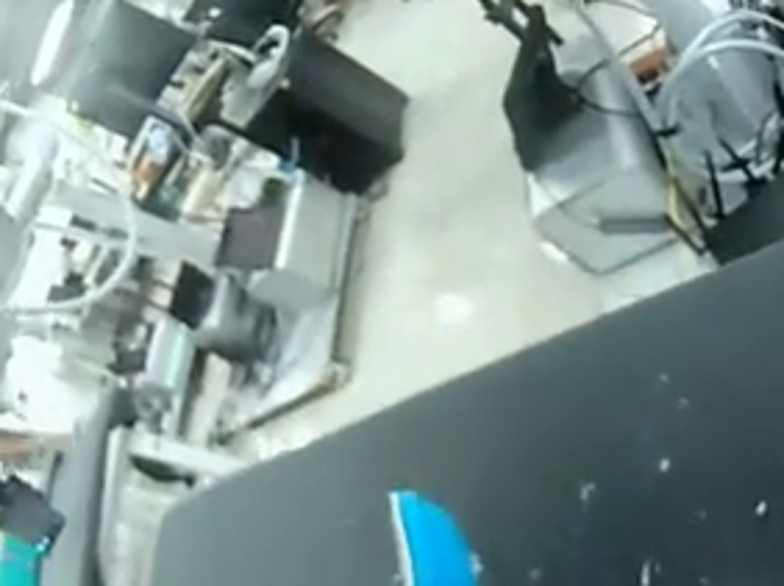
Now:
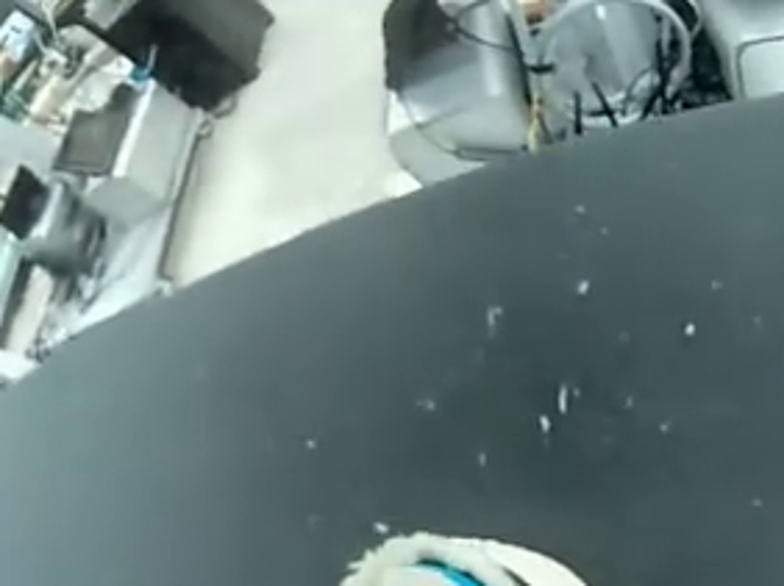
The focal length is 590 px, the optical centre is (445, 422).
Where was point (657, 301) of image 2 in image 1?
[733, 481]
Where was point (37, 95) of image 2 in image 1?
[190, 189]
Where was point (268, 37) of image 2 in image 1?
[406, 116]
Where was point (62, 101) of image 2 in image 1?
[215, 194]
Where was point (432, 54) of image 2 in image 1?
[562, 127]
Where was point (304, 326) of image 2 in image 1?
[431, 485]
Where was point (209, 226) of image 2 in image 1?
[377, 309]
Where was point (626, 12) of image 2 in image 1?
[738, 58]
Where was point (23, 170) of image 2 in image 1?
[187, 265]
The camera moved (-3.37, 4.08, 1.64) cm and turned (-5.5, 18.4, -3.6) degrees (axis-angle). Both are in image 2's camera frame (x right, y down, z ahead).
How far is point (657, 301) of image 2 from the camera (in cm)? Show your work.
Same point in image 1: (733, 481)
Lens distortion: too large to triangulate
Depth by eye ≈ 17.2 cm
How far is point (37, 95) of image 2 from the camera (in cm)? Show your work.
Same point in image 1: (190, 189)
Lens distortion: too large to triangulate
Depth by eye ≈ 209.3 cm
